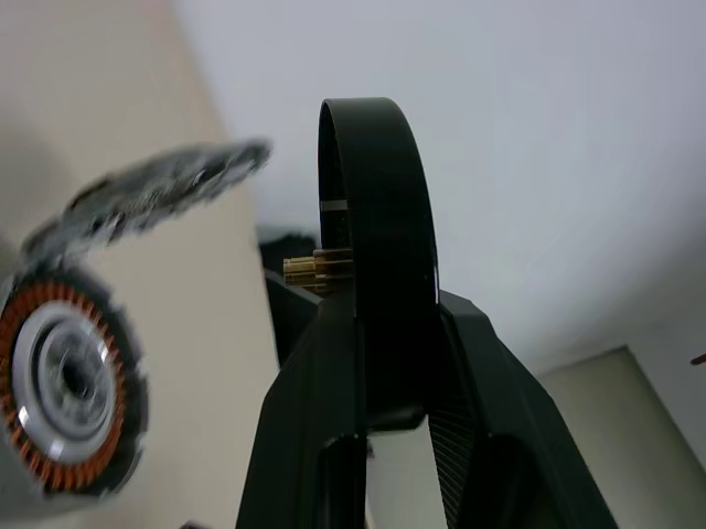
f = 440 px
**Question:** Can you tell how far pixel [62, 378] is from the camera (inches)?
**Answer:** 6.2

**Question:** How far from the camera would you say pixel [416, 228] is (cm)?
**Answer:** 7.6

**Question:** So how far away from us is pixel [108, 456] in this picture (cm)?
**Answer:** 17.1

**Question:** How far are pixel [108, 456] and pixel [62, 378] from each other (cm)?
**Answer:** 3.8

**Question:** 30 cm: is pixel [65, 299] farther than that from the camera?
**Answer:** no

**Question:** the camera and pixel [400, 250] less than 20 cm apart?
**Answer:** yes

